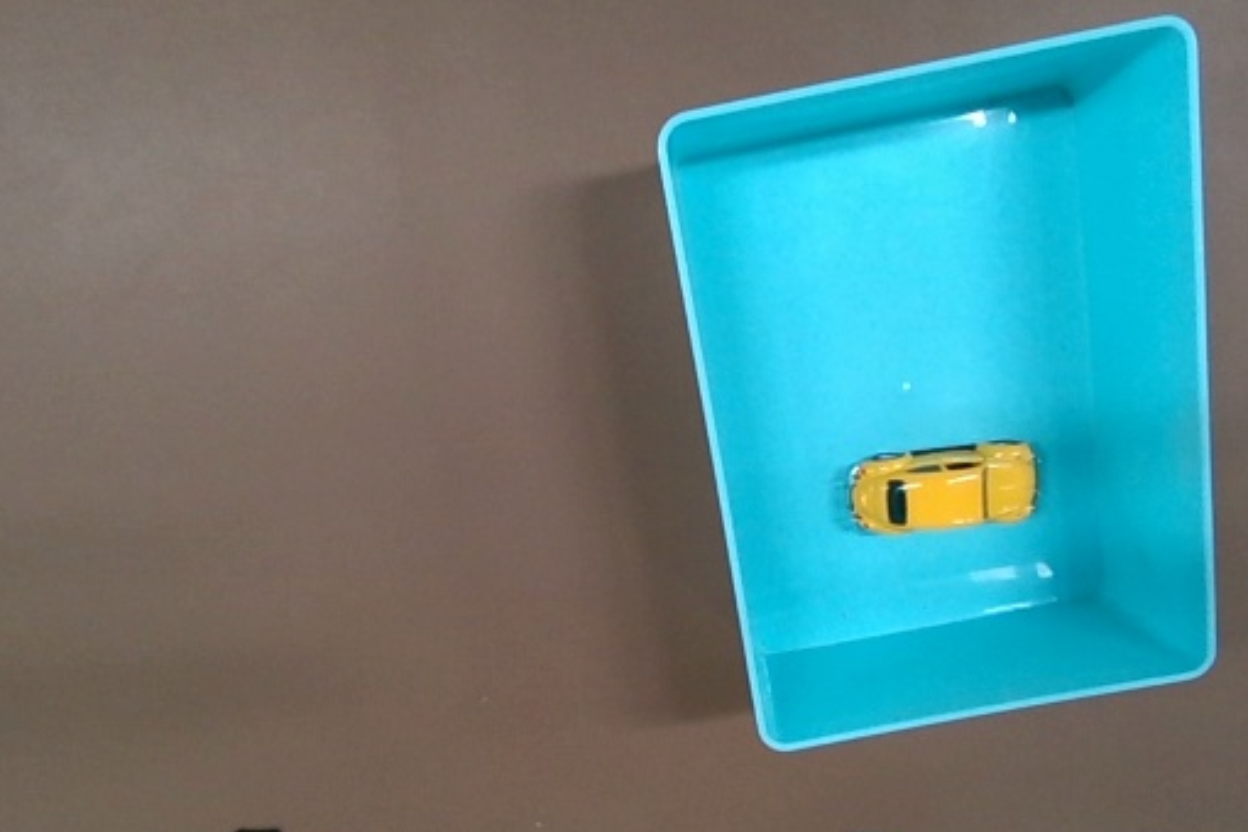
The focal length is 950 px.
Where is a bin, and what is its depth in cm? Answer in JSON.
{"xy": [923, 216], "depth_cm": 53.5}
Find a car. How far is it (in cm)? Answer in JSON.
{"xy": [943, 488], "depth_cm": 54.0}
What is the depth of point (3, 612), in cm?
59.5
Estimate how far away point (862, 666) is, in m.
0.57
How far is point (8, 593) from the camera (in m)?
0.59
